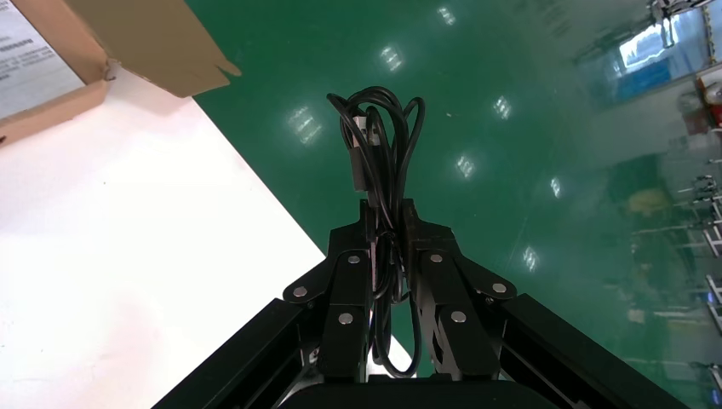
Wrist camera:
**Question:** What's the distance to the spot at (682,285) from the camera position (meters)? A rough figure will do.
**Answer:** I'd estimate 2.57 m.

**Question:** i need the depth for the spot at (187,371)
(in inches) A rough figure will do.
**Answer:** 14 in.

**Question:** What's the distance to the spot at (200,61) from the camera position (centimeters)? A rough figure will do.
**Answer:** Close to 45 cm.

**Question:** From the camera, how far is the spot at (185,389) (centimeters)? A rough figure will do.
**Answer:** 7 cm or so.

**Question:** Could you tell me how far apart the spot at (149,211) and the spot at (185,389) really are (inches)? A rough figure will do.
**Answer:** Roughly 13 in.

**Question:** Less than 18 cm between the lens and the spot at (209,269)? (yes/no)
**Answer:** No.

